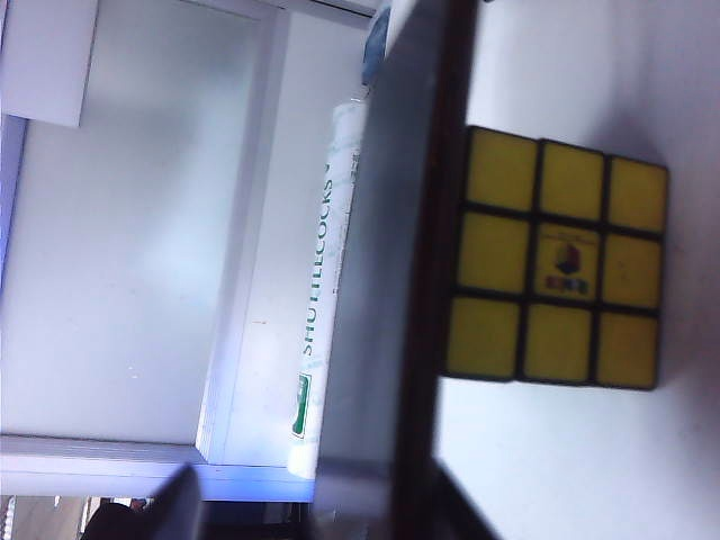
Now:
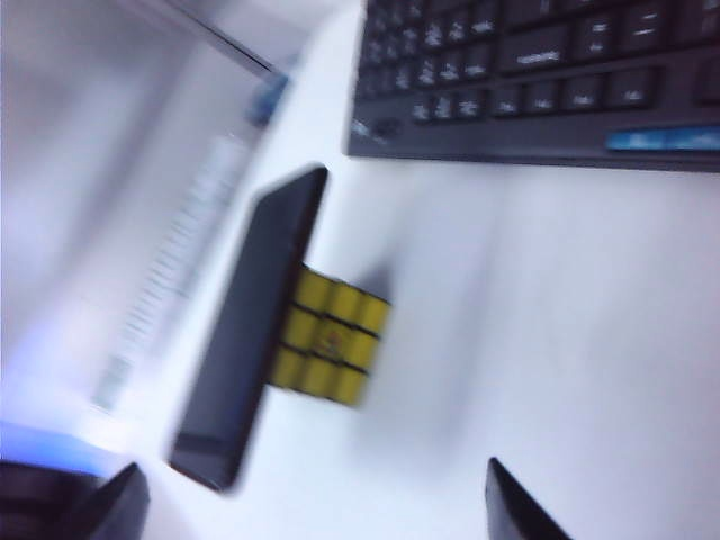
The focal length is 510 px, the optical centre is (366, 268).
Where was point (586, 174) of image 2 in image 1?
out of view
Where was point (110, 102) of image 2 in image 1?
[226, 113]
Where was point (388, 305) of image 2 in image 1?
[664, 172]
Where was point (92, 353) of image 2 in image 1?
[279, 376]
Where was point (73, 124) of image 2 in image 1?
[198, 147]
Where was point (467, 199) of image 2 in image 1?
out of view
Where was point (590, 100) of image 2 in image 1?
out of view
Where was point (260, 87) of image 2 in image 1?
[369, 40]
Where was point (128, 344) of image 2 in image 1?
[305, 359]
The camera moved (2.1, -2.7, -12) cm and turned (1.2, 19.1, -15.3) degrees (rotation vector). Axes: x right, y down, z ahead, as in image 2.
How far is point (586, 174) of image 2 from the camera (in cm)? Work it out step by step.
Same point in image 1: out of view, so can't triangulate
Depth by eye ≈ 20.7 cm
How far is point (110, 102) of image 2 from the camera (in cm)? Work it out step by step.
Same point in image 1: (226, 113)
Lens distortion: small
Corrected for the turn = (226, 113) rotated by (-1.2, -19.1, 15.3) degrees = (76, 42)
Shift in y = 42 − 102 = -60 px
Pixels from centre = 42 − 268 = -226 px
Depth = (focal length × move down − pixels from centre × move ahead) ÷ shift = (510 × (-2.7) − (-226) × (-12)) ÷ (-60) = (-1377 − 2712) ÷ (-60) = -4089 ÷ (-60) = 68.2 cm
